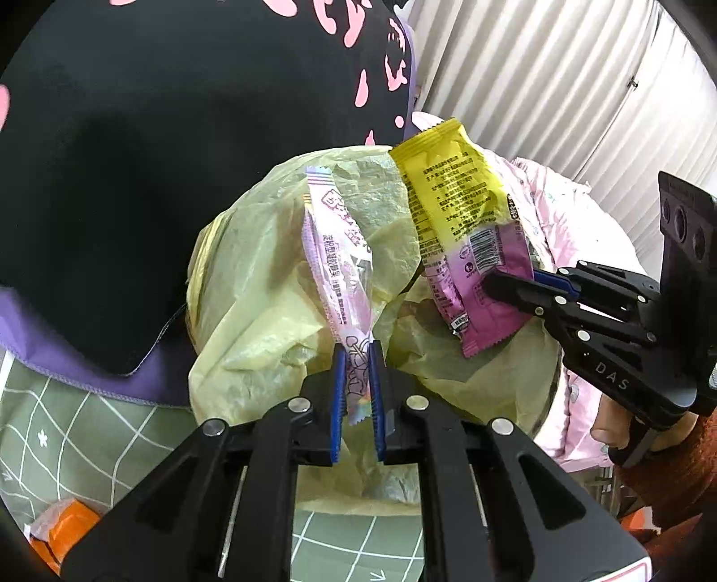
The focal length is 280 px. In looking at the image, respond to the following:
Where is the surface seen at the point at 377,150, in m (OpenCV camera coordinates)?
(0.016, -0.096, 0.176)

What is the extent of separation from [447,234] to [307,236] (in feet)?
0.245

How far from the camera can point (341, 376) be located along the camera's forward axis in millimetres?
98

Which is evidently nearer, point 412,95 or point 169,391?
point 169,391

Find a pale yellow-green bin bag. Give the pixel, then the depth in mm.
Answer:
(251, 287), 109 mm

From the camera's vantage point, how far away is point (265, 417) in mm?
72

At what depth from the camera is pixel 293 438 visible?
2.60 inches

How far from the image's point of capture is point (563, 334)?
4.00 inches

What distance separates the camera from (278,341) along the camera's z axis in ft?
0.346

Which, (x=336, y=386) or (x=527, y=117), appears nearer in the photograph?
(x=336, y=386)

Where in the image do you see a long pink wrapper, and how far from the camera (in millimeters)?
[339, 260], 119 millimeters

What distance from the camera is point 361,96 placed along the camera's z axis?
33.1 centimetres

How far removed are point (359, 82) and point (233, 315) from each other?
1.146 feet

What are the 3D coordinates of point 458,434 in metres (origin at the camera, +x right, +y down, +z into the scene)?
(0.028, 0.039, 0.063)

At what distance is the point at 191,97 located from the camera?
97 millimetres

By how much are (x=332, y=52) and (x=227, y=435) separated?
0.295 metres

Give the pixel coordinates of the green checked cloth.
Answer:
(67, 430)

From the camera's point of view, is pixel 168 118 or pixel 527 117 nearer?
pixel 168 118

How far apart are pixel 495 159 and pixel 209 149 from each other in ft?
4.922

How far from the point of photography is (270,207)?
135 millimetres
